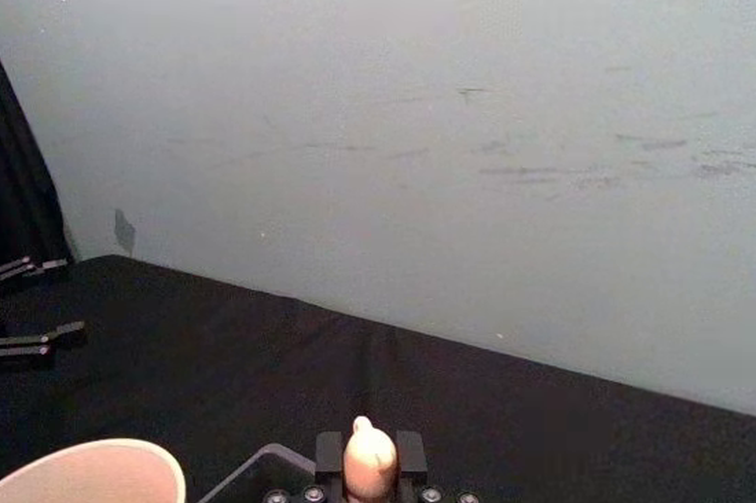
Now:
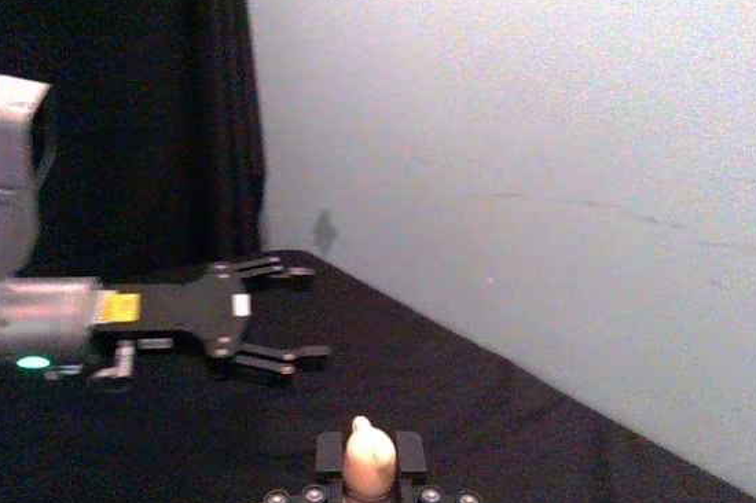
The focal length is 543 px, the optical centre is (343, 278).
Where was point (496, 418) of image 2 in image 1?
[279, 347]
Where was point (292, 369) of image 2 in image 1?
[50, 348]
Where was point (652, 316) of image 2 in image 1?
[375, 228]
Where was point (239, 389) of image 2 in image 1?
[42, 391]
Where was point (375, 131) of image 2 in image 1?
[134, 122]
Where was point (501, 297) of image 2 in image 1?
[273, 246]
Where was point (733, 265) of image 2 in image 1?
[410, 171]
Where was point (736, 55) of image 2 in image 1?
[361, 4]
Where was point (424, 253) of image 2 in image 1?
[206, 225]
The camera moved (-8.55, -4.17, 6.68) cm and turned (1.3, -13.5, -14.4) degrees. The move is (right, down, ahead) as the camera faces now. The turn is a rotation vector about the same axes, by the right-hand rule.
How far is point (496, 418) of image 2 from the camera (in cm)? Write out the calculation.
Match in image 1: (279, 347)
Lens distortion: small
Corrected for the turn = (279, 347) rotated by (-1.3, 13.5, 14.4) degrees = (389, 357)
Shift in x = 389 - 496 = -107 px
Pixels from centre = 389 - 343 = 46 px
Depth = (focal length * move right - pixels from centre * move ahead) / shift = (543 * (-8.55) - 46 * 6.68) / (-107) = (-4642.65 - 307.28) / (-107) = -4949.93 / (-107) = 46.3 cm
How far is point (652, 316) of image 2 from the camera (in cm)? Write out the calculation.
Match in image 1: (375, 228)
Lens distortion: small
Corrected for the turn = (375, 228) rotated by (-1.3, 13.5, 14.4) degrees = (517, 265)
Shift in x = 517 - 652 = -135 px
Pixels from centre = 517 - 343 = 174 px
Depth = (focal length * move right - pixels from centre * move ahead) / shift = (543 * (-8.55) - 174 * 6.68) / (-135) = (-4642.65 - 1162.32) / (-135) = -5804.97 / (-135) = 43.0 cm
